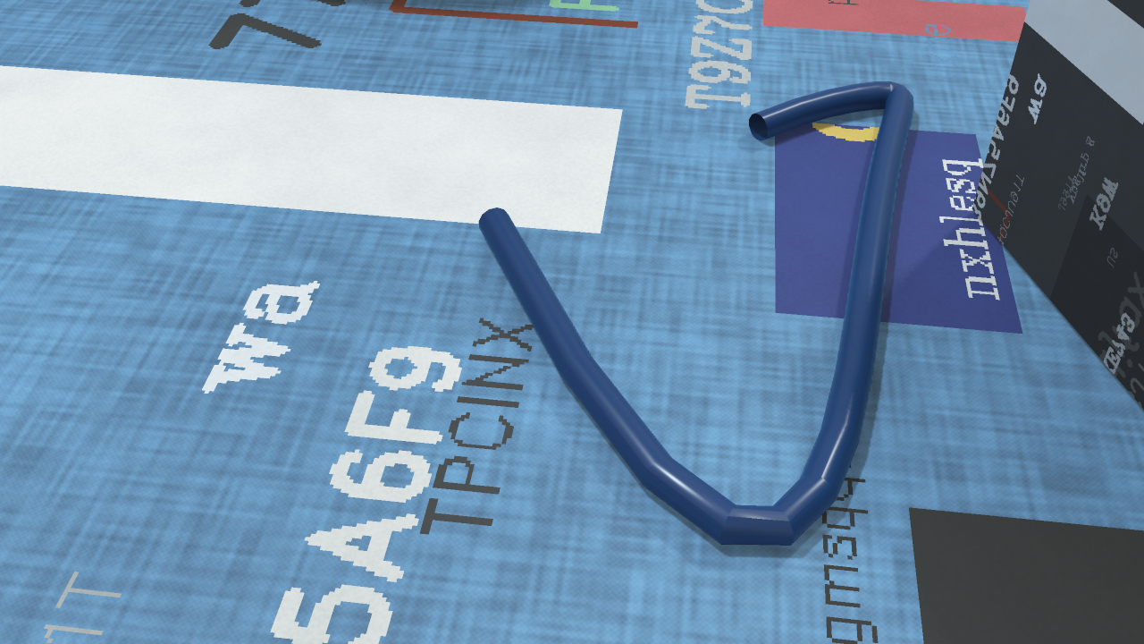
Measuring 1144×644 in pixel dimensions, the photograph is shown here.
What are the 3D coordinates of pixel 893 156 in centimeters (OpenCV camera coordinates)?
(6.6, -3.4, 24.4)

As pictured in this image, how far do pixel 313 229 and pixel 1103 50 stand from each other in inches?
5.74

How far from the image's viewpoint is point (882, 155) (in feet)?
0.80

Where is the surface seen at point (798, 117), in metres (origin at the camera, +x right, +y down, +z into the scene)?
(0.049, -0.045, 0.258)

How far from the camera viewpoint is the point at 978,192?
0.773ft

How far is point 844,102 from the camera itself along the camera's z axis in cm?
26.2

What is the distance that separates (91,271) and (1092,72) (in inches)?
7.16

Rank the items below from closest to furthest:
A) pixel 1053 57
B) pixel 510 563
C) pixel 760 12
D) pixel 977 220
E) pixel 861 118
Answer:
1. pixel 510 563
2. pixel 1053 57
3. pixel 977 220
4. pixel 861 118
5. pixel 760 12

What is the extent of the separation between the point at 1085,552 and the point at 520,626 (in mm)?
84

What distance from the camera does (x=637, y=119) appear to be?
265 mm

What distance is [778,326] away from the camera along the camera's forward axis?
21.3 cm

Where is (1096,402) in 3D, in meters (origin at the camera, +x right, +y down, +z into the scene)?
(0.088, 0.014, 0.199)

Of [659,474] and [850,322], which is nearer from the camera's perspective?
[659,474]

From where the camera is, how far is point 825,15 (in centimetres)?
30.3

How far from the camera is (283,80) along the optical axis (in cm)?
27.7

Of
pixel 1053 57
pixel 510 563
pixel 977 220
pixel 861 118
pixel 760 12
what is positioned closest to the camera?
pixel 510 563

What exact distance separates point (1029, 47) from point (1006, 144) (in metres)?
0.02

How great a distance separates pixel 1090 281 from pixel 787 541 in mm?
77

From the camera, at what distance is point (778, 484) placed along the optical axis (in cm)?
18.5

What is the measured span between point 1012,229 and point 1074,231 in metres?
0.02

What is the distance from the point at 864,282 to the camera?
213 millimetres

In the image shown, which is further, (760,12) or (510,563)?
(760,12)

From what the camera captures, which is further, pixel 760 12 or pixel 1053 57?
pixel 760 12
